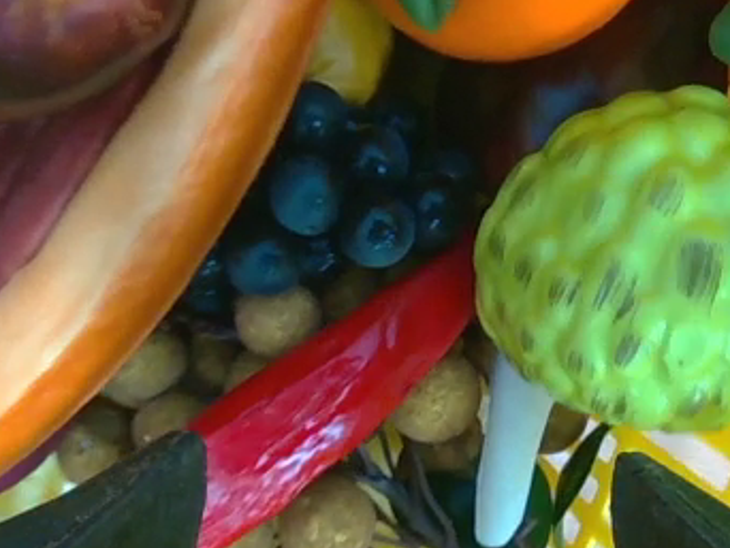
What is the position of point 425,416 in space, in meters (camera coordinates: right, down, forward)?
(0.017, 0.039, 0.223)

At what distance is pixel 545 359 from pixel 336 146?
0.073 m

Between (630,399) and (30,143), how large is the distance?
0.469ft

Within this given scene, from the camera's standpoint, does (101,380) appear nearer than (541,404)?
Yes

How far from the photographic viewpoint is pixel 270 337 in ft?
0.684

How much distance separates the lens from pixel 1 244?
0.196 m

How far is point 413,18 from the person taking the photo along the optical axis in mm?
195

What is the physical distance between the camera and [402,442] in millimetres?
248

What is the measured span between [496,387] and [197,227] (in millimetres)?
93

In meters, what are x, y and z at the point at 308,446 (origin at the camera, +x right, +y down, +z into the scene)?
(-0.014, 0.042, 0.199)

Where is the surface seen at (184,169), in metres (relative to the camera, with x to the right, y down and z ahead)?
(-0.037, -0.021, 0.175)

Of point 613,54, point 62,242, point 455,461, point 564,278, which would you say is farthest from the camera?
point 455,461

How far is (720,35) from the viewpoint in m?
0.196

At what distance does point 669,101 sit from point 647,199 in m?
0.027

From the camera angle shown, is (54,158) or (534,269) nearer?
(534,269)

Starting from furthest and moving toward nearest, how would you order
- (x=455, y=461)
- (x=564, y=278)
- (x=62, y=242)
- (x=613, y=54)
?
(x=455, y=461) > (x=613, y=54) > (x=62, y=242) > (x=564, y=278)

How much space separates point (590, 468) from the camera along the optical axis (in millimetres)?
233

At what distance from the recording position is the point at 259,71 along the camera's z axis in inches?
6.79

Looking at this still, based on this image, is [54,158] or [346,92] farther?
[346,92]

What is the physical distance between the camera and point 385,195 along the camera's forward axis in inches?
7.92

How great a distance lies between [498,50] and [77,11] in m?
0.091

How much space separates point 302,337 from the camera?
210 mm
